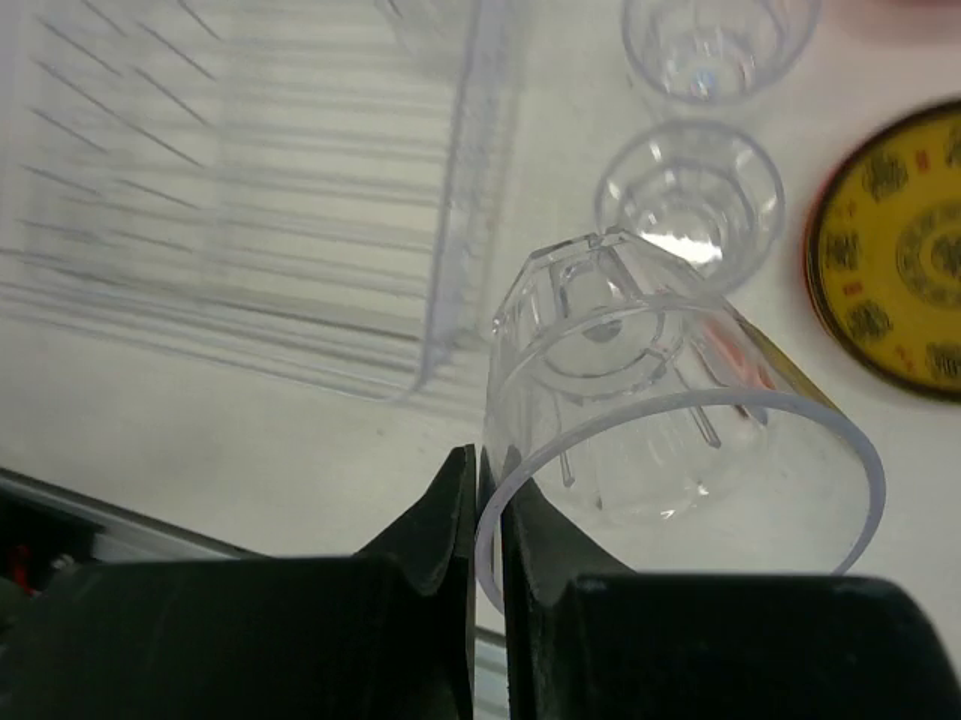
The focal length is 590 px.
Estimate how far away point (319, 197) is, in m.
0.413
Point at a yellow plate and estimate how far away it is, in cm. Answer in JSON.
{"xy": [882, 269], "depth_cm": 30.3}
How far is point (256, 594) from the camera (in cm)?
3.3
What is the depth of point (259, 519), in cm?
44.1
